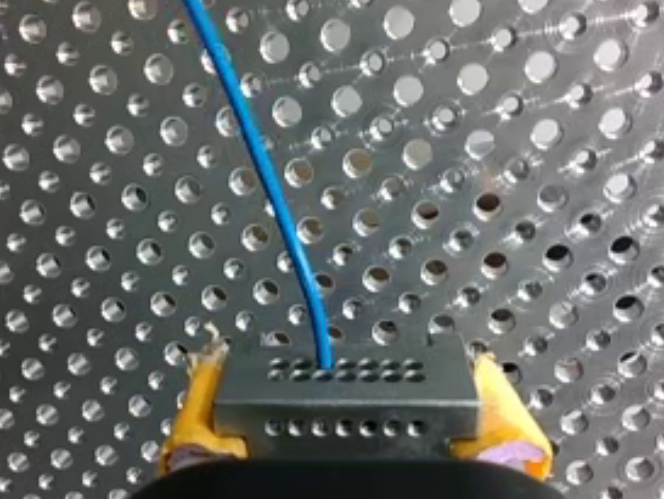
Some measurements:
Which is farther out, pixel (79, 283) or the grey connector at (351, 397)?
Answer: pixel (79, 283)
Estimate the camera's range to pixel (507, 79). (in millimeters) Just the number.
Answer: 227
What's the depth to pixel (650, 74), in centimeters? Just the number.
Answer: 22.2
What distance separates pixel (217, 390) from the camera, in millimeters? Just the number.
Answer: 112
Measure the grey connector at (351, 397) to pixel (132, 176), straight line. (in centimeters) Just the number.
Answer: 17.2
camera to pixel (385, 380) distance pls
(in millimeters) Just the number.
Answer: 113
